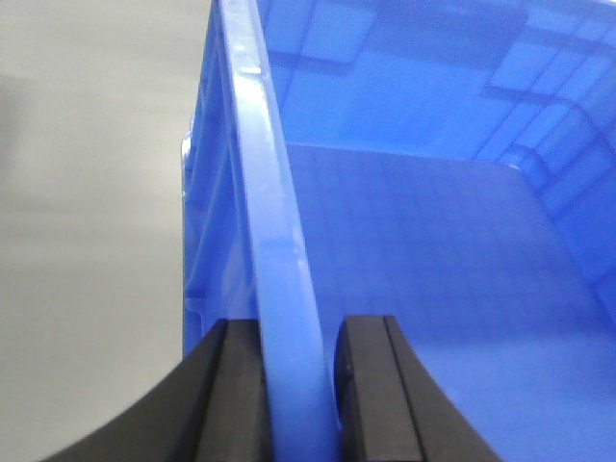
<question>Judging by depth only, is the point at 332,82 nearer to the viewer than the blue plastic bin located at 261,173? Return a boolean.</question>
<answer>False</answer>
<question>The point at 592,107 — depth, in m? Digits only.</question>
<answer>0.365</answer>
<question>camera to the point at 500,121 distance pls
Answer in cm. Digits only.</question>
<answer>39.6</answer>
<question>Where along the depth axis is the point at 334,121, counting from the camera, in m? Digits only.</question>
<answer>0.360</answer>
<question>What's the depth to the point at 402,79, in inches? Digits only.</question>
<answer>13.0</answer>
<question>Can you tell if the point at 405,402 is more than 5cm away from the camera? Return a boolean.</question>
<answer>True</answer>
